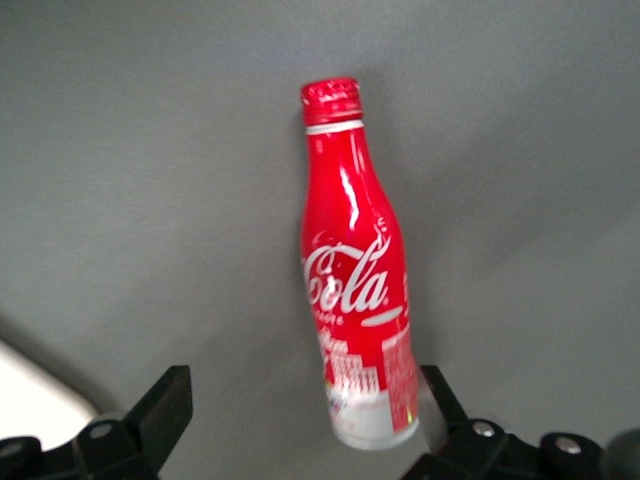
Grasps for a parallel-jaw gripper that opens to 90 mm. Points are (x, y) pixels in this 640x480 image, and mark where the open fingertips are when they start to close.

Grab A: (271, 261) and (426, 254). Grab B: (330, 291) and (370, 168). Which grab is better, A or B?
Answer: A

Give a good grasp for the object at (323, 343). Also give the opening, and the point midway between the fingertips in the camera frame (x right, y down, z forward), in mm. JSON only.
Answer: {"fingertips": [[283, 278], [419, 256]], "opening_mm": 71, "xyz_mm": [14, 14, 200]}

